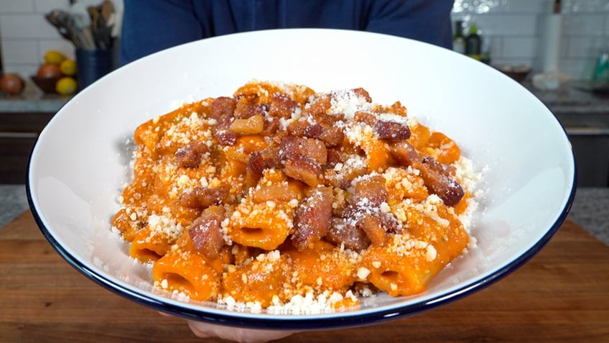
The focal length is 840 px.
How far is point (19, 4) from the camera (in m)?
3.36
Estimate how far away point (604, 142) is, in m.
2.86
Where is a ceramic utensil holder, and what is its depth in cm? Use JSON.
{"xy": [93, 65], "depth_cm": 297.8}
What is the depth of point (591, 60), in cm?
340.5
